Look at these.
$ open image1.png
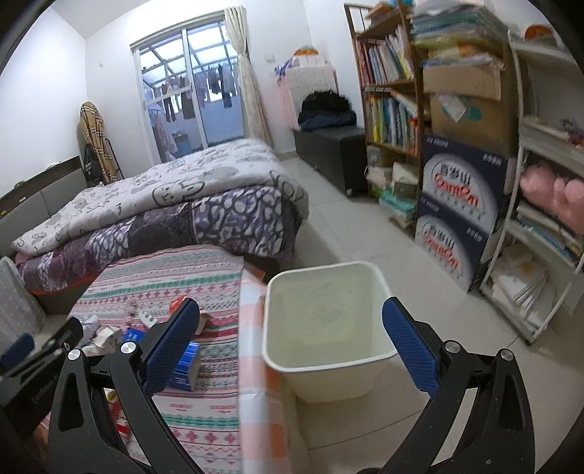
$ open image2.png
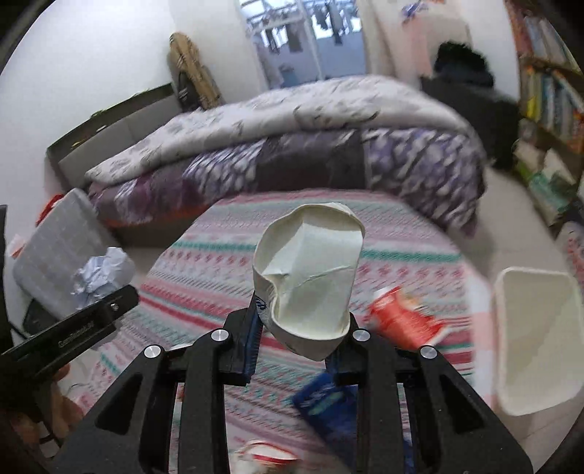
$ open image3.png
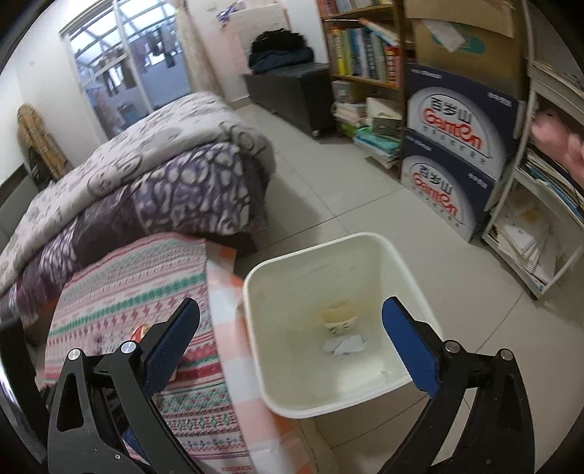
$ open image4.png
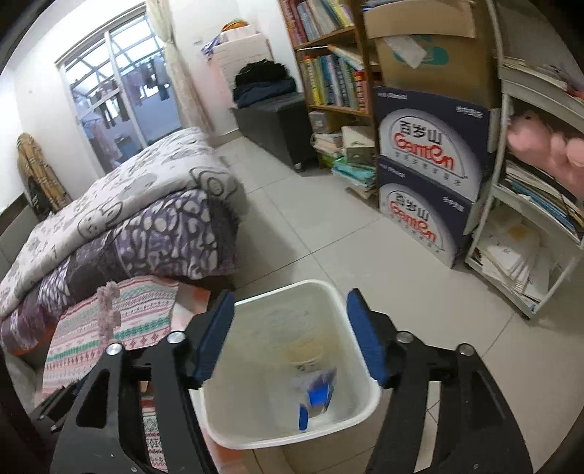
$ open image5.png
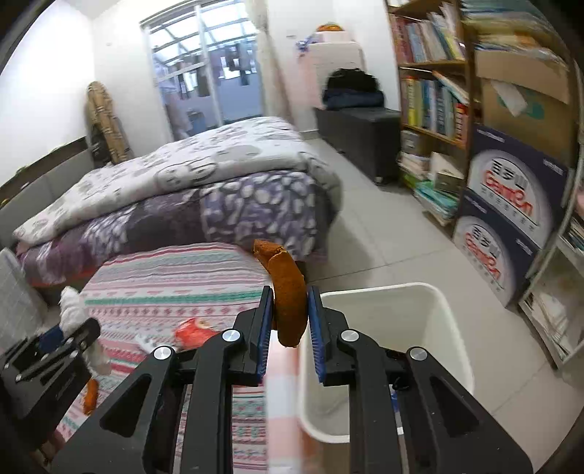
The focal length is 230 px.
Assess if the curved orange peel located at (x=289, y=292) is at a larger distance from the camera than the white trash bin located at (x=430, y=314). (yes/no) No.
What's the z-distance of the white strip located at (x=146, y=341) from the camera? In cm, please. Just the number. 29
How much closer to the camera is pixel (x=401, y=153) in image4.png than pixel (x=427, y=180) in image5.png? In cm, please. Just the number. 29
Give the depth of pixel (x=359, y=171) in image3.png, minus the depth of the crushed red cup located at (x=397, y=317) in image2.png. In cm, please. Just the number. 70
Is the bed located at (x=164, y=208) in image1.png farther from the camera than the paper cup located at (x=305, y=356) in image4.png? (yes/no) Yes.
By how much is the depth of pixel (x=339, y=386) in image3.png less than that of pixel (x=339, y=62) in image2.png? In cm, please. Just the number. 144
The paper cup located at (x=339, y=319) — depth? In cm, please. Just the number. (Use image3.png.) 46
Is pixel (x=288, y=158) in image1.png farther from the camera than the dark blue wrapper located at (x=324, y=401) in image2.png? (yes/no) Yes.
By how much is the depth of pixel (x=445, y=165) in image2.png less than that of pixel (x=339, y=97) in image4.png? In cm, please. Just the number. 42
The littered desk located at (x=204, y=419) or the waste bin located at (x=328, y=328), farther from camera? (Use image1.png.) waste bin
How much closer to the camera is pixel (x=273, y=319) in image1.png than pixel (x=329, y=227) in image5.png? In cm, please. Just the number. 21
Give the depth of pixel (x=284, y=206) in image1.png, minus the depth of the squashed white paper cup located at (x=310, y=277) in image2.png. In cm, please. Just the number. 63
